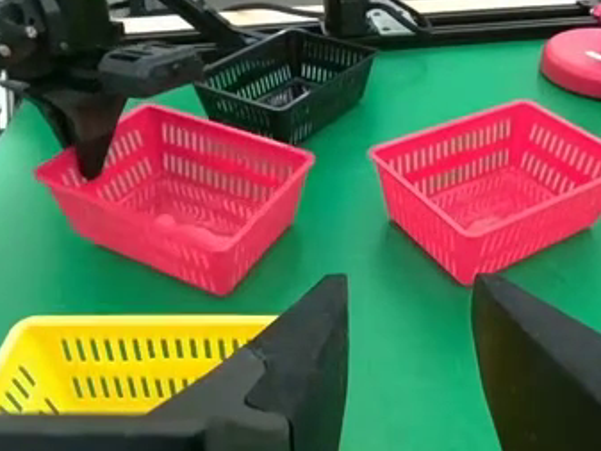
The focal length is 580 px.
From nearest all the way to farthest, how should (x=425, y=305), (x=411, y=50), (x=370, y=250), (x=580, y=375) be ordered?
(x=580, y=375) < (x=425, y=305) < (x=370, y=250) < (x=411, y=50)

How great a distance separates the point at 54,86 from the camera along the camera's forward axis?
37.1cm

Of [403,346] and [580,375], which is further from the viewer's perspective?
[403,346]

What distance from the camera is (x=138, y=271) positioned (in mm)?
392

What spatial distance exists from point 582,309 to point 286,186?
20.0 centimetres

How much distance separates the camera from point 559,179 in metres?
0.42

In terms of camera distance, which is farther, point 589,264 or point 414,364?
point 589,264

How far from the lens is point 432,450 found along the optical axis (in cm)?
28.5

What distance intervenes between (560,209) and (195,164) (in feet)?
0.86

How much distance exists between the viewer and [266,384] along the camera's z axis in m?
0.07

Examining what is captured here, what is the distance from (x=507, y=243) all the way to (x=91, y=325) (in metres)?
0.24

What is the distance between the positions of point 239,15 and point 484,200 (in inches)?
18.84

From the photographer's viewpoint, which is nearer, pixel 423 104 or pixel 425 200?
pixel 425 200

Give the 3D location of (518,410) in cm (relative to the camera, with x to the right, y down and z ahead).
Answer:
(3.1, 2.7, 8.2)

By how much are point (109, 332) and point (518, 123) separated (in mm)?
329

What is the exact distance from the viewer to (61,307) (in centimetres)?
37.1

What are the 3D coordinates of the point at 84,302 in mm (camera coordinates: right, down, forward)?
(-133, 47, 374)

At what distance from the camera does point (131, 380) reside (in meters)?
0.30

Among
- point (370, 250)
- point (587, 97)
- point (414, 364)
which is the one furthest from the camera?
point (587, 97)

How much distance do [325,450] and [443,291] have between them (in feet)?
0.97

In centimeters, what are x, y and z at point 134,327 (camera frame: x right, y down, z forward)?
(-7.8, 4.8, 28.4)

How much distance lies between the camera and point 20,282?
391 mm

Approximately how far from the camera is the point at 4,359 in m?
0.27
